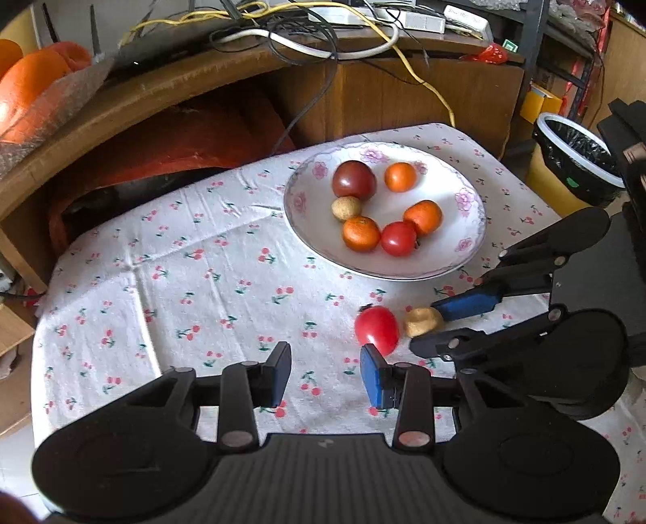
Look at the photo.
red tomato (x, y) = [377, 330]
the small tan fruit located at [422, 321] range from camera = 19.8 centimetres
the flowered white plate located at [464, 258] camera range = 21.5 centimetres
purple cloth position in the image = purple cloth not visible
